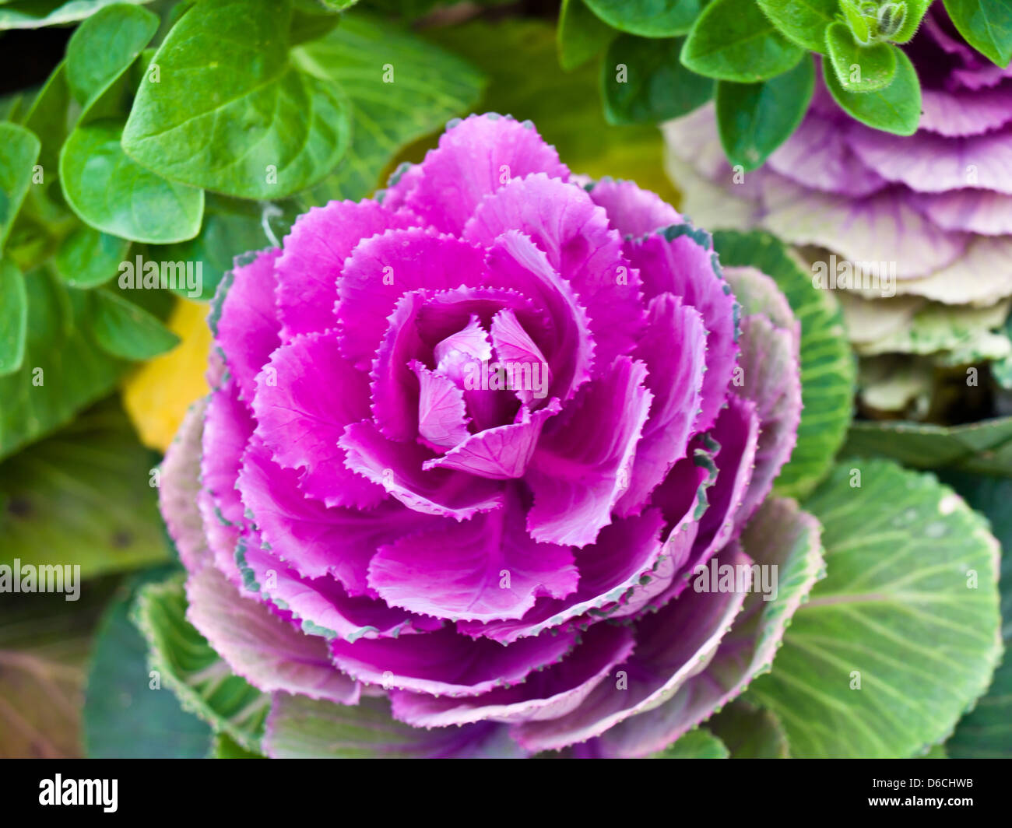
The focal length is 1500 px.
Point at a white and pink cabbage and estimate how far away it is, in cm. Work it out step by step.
Pixel: (485, 474)
Edges: (171, 448), (778, 464)
Apparent span = √((778 − 171)² + (464 − 448)²) = 607 px
Actual span ≈ 17.0 cm
Depth = focal length × actual span / apparent span = 1500 × 17.0 / 607 = 42.0 cm
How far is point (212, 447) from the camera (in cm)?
42.8
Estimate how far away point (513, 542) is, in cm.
42.4
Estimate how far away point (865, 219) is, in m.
0.534
